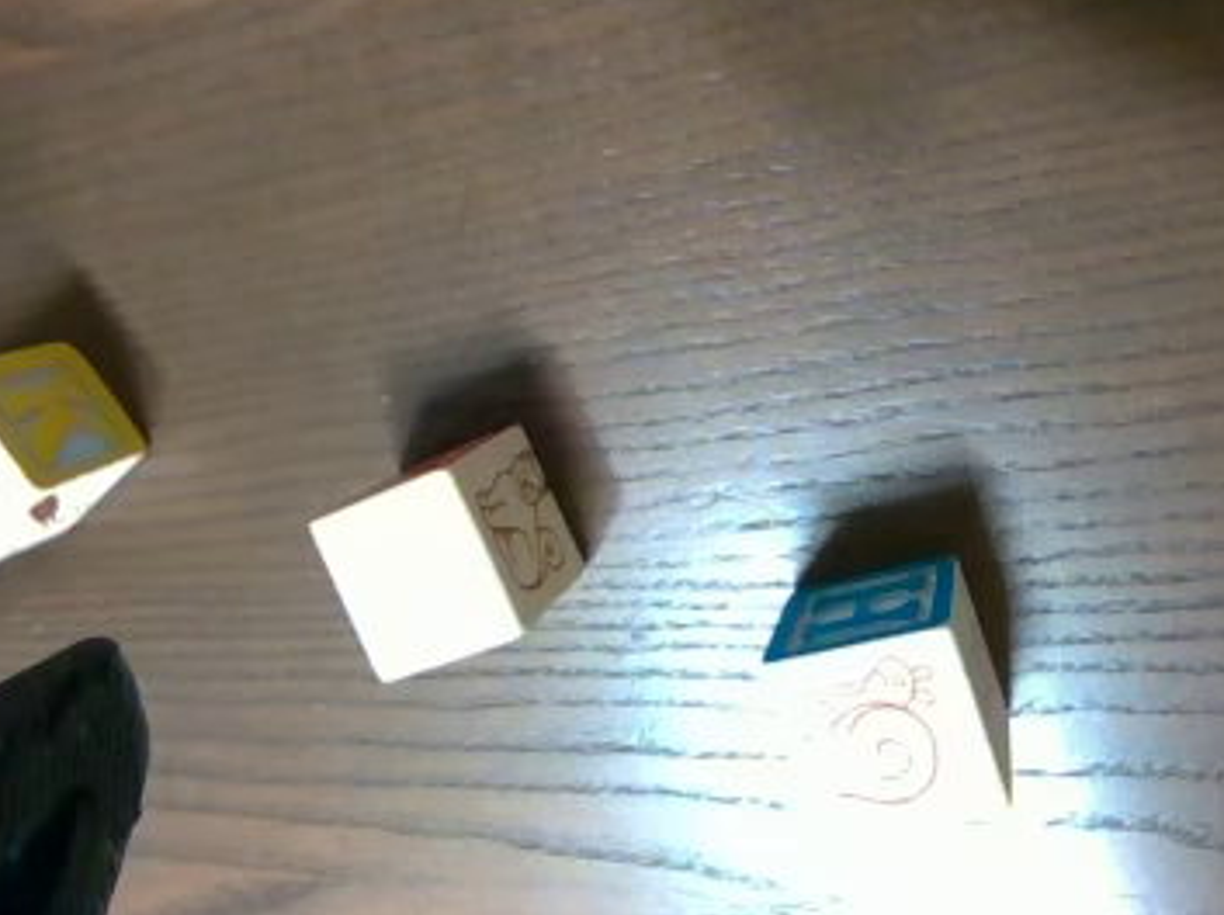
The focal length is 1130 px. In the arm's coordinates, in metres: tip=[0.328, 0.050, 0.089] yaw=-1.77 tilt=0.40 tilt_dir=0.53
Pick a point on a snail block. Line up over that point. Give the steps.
Snail block: pixel (875, 656)
Spot straight below the gripper: (843, 451)
Offset right in the image ≈ 0.010 m
Offset up in the image ≈ -0.024 m
Image right, in the arm's axes = (cos(yaw), sin(yaw)) = (cos(-1.77), sin(-1.77)) = (-0.198, -0.980)
Image up, in the arm's axes = (-sin(yaw), cos(yaw)) = (0.980, -0.198)
Move = offset right × image right + offset up × image up = 0.010 × (-0.198, -0.980) + (-0.024) × (0.980, -0.198) = (-0.025, -0.005) m
New position = tip + move = (0.328, 0.050) + (-0.025, -0.005) = (0.303, 0.045) m
Length of the move = √((-0.025)² + (-0.005)²) = 0.025 m
Already lined up (within 0.02 m)? 0.025 ≥ 0.02, so no
